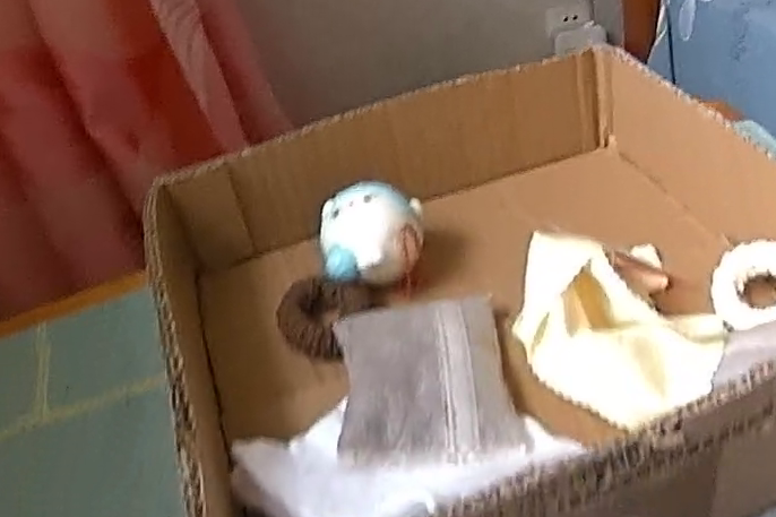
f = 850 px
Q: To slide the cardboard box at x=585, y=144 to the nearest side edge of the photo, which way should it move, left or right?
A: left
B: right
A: B: right
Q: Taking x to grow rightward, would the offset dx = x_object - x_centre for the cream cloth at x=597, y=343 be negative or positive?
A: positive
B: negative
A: A: positive
